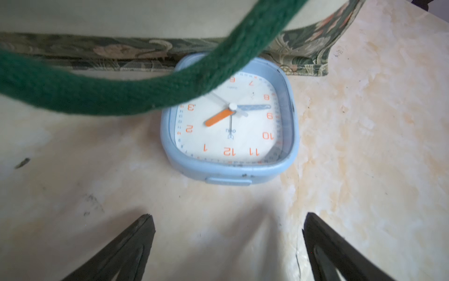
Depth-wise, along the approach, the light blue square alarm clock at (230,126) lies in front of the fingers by four centimetres.
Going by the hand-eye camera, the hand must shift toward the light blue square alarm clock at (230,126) up.
